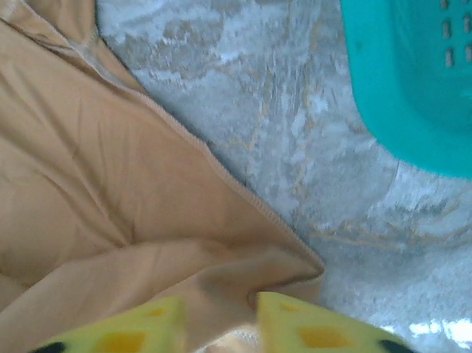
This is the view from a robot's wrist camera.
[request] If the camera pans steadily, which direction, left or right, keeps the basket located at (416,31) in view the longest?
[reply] right
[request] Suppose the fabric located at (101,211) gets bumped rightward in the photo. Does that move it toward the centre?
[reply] yes
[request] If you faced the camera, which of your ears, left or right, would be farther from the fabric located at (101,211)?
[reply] left
